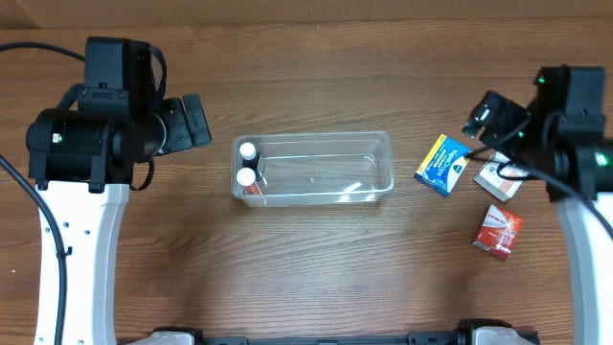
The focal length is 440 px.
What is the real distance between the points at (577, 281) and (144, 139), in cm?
44.6
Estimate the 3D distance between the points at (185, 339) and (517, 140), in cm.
54.1
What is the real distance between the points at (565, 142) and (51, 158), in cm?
47.7
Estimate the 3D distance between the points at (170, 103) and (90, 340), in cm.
28.8
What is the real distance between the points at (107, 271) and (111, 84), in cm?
17.5
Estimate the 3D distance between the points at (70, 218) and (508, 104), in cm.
53.3
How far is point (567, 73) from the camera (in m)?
0.46
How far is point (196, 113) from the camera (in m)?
0.57
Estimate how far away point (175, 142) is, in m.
0.55
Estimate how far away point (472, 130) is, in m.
0.62
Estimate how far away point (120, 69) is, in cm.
41.7
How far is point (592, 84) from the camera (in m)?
0.46
